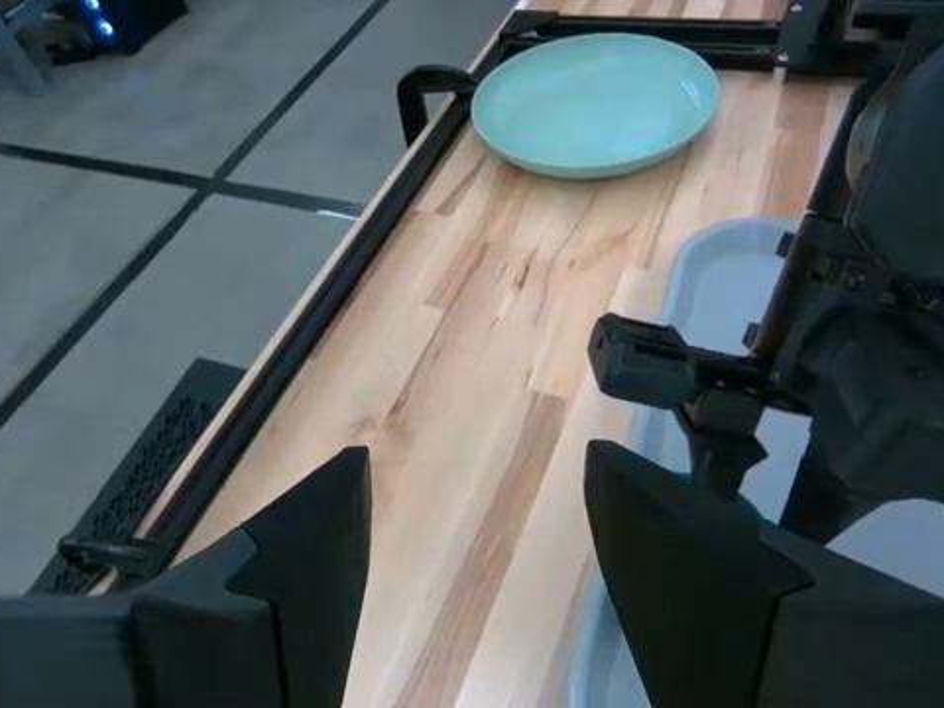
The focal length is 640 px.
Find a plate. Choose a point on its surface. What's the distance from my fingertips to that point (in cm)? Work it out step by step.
Where the fingertips would meet: at (476, 472), depth ≈ 11.0 cm
Plate: at (596, 101), depth ≈ 71.3 cm
Ahead = object depth − fingertip depth = 71.3 − 11.0 = 60.3 cm
Right of the fingertips ≈ 19.2 cm
Down from the fingertips ≈ -31.1 cm
Straight-line distance = √(ahead² + right² + down²) = √(60.3² + 19.2² + (-31.1)²) = 70.5 cm
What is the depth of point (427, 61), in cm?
270.4
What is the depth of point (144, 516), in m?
0.480
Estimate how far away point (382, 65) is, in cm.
275.5
